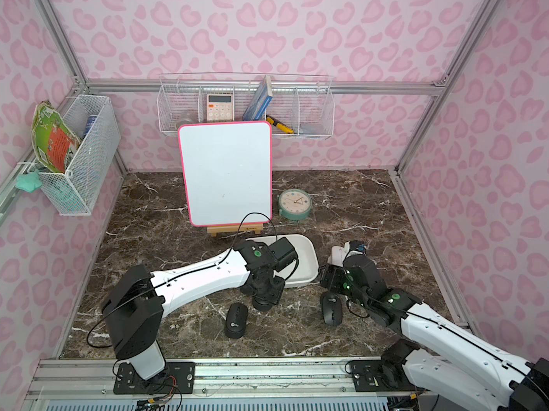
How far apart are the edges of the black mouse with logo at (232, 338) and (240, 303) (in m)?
0.096
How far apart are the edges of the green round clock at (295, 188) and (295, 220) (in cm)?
12.5
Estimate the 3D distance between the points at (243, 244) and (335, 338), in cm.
45.3
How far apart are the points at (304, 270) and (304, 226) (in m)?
0.174
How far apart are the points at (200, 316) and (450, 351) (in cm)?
61.1
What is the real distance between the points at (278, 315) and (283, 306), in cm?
3.3
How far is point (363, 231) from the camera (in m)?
1.040
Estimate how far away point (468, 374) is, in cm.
48.7
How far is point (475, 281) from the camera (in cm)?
88.6
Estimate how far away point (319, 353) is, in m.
0.791
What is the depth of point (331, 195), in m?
1.149
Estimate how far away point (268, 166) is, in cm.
91.4
